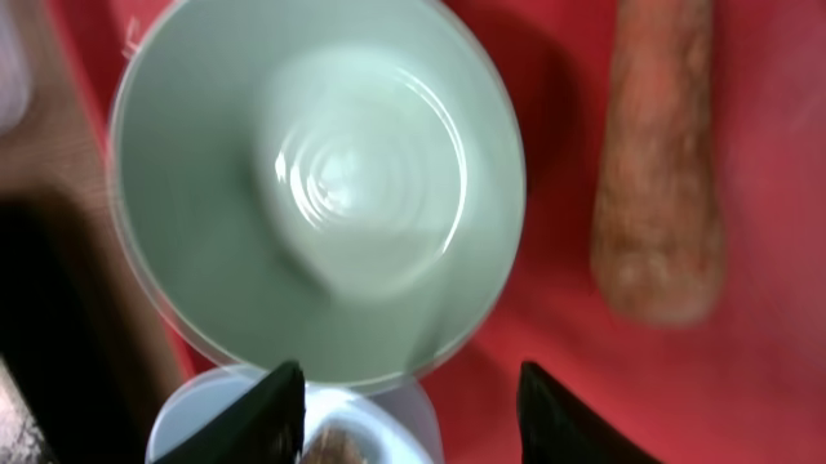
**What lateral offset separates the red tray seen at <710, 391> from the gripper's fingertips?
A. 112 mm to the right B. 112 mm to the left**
A.

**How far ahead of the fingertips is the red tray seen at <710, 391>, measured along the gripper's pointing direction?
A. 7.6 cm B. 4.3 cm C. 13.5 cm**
B.

